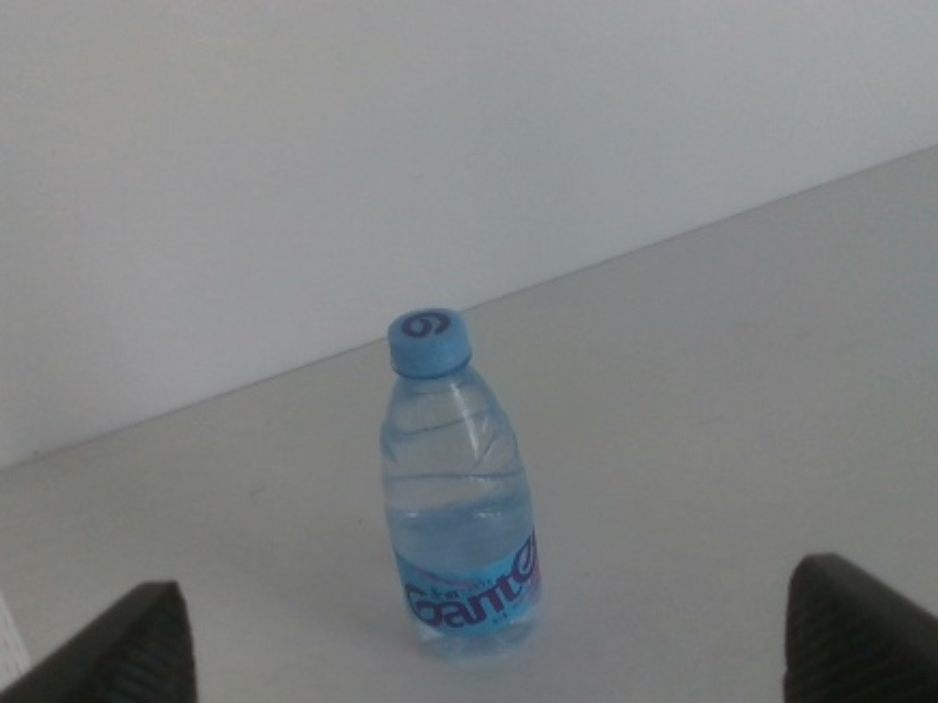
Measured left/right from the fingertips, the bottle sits 7 mm to the left.
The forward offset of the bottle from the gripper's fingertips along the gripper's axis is 265 mm.
